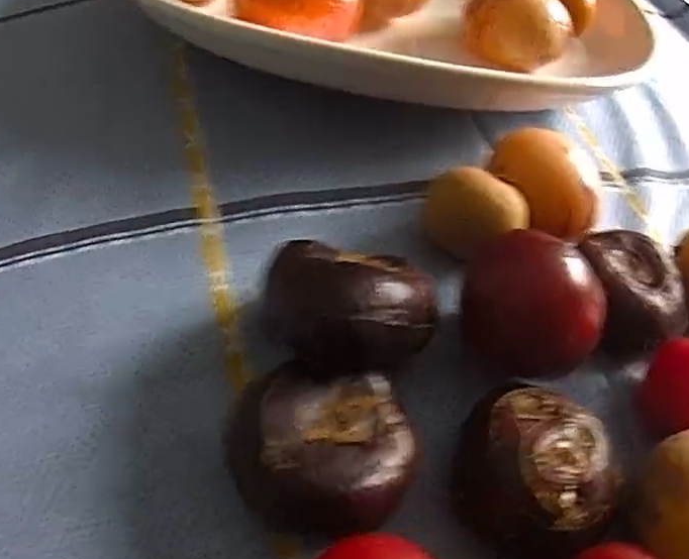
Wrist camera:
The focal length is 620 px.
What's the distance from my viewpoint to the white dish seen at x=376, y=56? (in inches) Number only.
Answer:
7.1
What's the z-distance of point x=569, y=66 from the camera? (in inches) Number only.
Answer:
10.4
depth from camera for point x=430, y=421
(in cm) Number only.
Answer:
15.0
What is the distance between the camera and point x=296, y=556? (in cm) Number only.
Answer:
12.5
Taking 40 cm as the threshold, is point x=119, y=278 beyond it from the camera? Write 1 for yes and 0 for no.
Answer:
0
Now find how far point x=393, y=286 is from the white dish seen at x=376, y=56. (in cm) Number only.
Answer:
8.1
